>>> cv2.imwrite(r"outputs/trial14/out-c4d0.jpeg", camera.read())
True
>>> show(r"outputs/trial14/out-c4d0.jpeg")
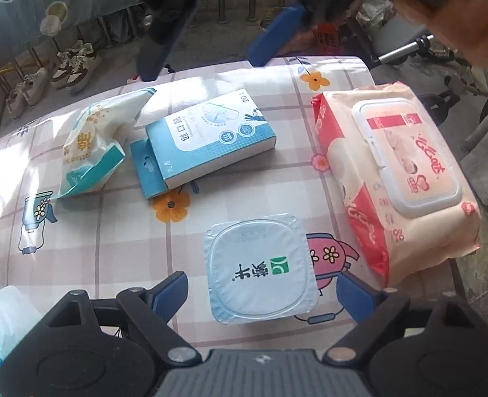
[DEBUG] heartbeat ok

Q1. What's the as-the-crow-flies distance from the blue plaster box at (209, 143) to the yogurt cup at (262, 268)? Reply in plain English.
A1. That's roughly 0.133 m.

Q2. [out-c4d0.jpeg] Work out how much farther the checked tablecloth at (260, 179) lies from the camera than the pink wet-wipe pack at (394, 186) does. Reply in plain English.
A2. I'd say 0.065 m.

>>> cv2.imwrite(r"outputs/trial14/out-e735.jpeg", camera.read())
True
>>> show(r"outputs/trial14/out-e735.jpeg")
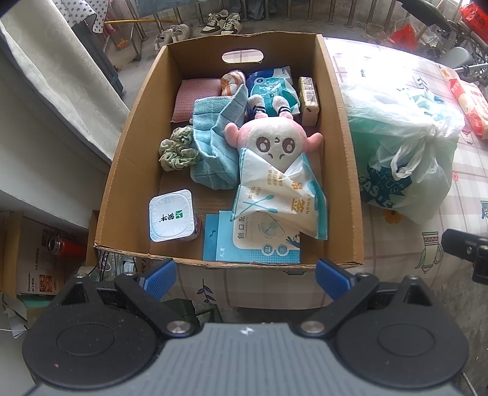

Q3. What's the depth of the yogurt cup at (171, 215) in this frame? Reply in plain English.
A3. Roughly 0.280 m from the viewpoint.

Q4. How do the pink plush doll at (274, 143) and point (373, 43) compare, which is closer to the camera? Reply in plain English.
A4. The pink plush doll at (274, 143) is in front.

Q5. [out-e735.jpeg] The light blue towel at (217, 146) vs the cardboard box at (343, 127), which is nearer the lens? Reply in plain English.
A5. Pretty sure it's the cardboard box.

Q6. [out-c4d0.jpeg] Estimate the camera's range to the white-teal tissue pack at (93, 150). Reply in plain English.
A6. Maybe 0.222 m.

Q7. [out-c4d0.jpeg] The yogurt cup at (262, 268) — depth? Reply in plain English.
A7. Close to 0.153 m.

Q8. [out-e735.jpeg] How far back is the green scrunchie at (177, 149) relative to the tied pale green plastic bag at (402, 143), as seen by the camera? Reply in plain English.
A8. Just about 0.116 m.

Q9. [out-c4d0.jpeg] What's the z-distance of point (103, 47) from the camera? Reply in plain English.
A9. Close to 1.086 m.

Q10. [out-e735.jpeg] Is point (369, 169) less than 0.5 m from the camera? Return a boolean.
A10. true

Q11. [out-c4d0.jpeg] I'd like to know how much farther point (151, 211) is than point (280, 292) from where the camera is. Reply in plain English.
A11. Roughly 0.094 m farther from the camera.

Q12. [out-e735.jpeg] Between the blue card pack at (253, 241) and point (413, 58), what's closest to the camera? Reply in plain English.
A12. The blue card pack at (253, 241).

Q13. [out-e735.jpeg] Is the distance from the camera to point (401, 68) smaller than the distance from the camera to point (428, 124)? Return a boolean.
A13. false

